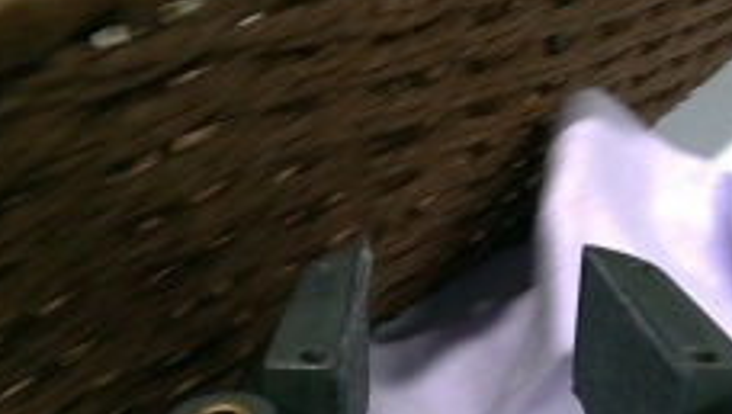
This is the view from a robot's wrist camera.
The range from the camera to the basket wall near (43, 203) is 0.091 m.
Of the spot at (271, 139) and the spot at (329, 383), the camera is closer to the spot at (329, 383).
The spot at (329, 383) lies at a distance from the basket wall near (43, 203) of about 0.046 m.
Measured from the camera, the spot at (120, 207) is 0.101 m away.
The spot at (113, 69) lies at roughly 0.088 m from the camera.
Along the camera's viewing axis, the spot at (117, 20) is 0.084 m out.
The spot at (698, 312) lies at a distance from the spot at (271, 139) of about 0.068 m.
